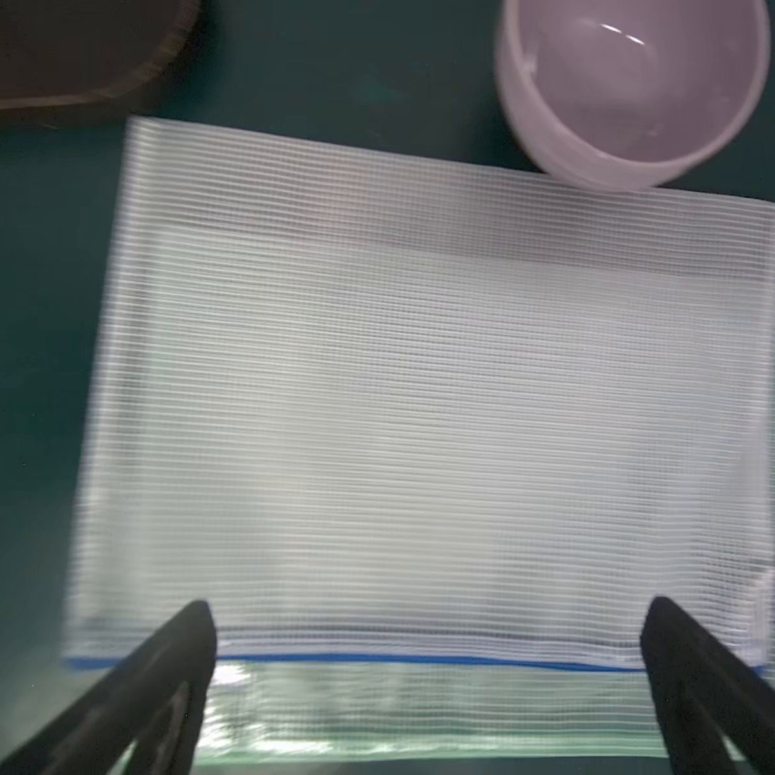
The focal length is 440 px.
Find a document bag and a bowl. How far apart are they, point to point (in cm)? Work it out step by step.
Document bag: pixel (427, 402), depth: about 23.6 cm
Bowl: pixel (631, 88), depth: about 23.8 cm
Difference across the image: about 19.5 cm
Depth difference = 23.8 - 23.6 = 0.2 cm
Total distance = sqrt(difference across the image^2 + depth difference^2) = sqrt(19.5^2 + 0.2^2) = 19.5 cm
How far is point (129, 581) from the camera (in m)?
0.218
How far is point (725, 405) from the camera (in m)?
0.251
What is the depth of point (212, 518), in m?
0.223
